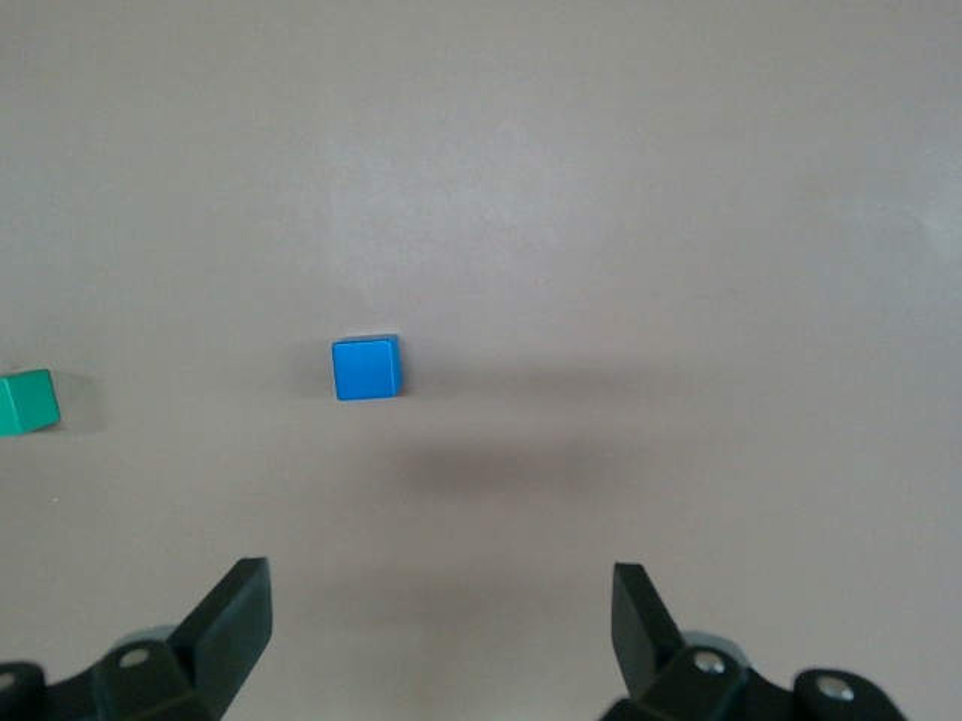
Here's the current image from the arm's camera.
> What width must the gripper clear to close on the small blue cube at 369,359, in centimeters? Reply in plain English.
My estimate is 5.6 centimetres.
